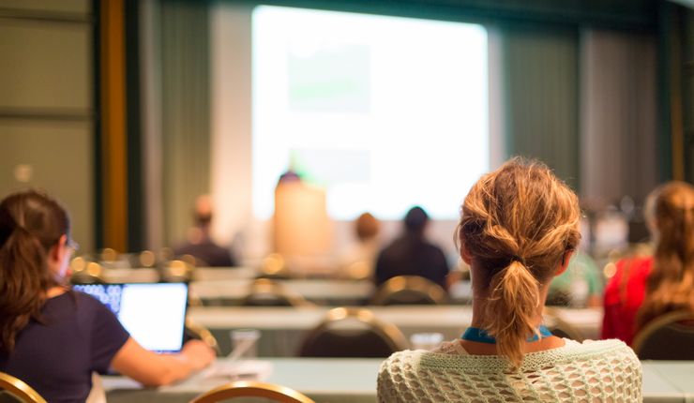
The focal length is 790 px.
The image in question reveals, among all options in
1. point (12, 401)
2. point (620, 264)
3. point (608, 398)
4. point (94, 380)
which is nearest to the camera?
point (608, 398)

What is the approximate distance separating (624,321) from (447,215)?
7.90m

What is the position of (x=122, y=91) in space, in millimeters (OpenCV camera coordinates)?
(-2503, -1228, 8812)

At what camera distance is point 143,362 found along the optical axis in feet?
6.76

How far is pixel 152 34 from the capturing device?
9.57 m

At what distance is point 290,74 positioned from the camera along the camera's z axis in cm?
1004

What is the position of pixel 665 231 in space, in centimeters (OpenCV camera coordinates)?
(114, 11, 283)

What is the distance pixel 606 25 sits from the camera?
11820mm

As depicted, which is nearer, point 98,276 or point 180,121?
point 98,276

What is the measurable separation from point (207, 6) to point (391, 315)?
7.08 meters

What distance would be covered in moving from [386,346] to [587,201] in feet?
26.8

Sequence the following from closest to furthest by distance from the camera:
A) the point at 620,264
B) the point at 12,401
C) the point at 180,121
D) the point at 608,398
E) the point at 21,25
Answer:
1. the point at 608,398
2. the point at 12,401
3. the point at 620,264
4. the point at 21,25
5. the point at 180,121

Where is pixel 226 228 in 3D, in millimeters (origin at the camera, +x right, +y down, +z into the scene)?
(-1533, 340, 10055)

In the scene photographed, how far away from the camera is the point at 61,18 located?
830cm

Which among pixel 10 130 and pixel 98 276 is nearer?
pixel 98 276

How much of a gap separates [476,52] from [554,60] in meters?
1.42

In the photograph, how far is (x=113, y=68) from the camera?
8734 millimetres

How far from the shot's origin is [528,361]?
49.8 inches

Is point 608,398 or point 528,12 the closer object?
point 608,398

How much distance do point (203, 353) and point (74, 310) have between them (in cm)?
51

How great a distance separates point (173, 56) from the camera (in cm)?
992

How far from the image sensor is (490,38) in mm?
11305

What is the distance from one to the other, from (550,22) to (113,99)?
6.53 meters
